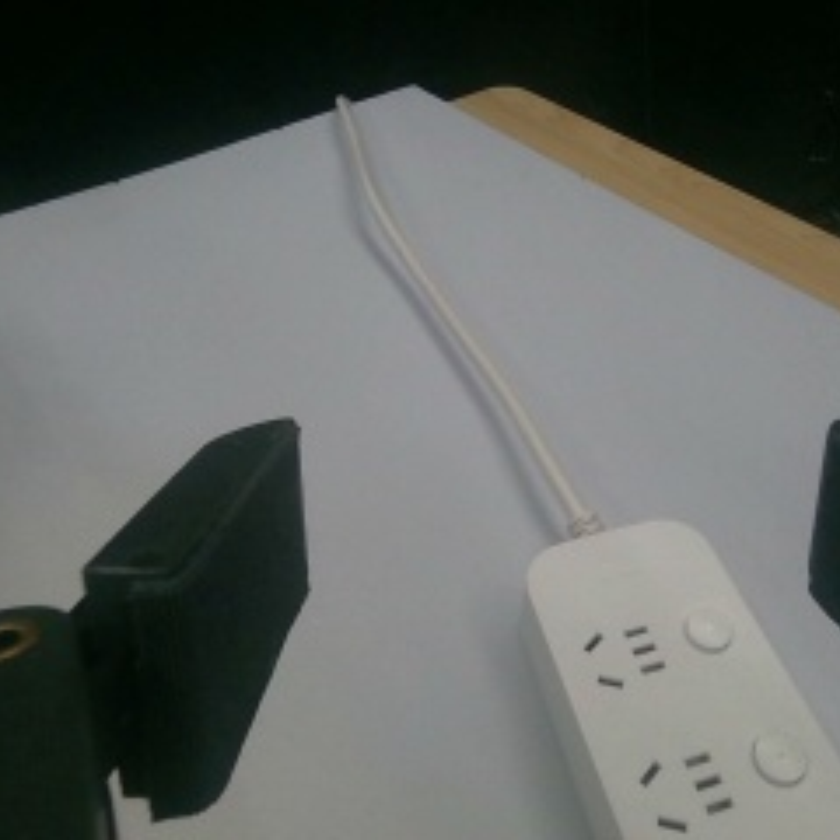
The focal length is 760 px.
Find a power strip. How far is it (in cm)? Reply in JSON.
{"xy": [701, 754], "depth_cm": 21.4}
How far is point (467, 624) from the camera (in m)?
0.277
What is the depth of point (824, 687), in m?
0.261
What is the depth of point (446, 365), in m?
0.376
